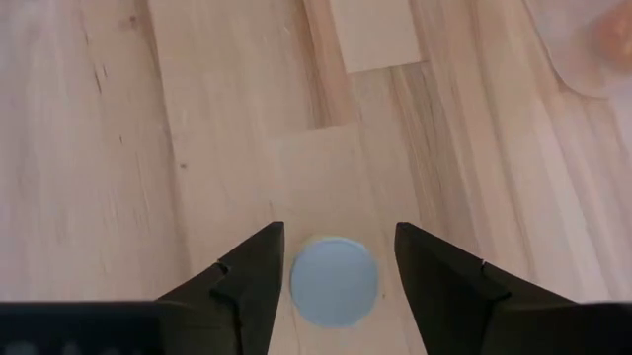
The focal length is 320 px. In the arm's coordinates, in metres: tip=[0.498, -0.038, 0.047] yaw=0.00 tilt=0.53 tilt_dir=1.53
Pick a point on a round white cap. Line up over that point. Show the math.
Round white cap: pixel (335, 281)
Where the gripper would land: (344, 233)
Error right in the picture: about -0.005 m
Error up in the picture: about -0.014 m
Picture right, in the arm's axes = (cos(yaw), sin(yaw)) = (cos(0.00), sin(0.00)) = (1.000, 0.000)
Picture up, in the arm's axes = (-sin(yaw), cos(yaw)) = (0.000, 1.000)
Move = error right * picture right + error up * picture up = -0.005 * (1.000, 0.000) + (-0.014) * (0.000, 1.000) = (-0.005, -0.014) m
New position = tip + move = (0.498, -0.038) + (-0.005, -0.014) = (0.493, -0.052) m
Length of the move = sqrt((-0.005)^2 + (-0.014)^2) = 0.015 m
Already lined up (within 0.02 m)? 0.015 < 0.02, so yes
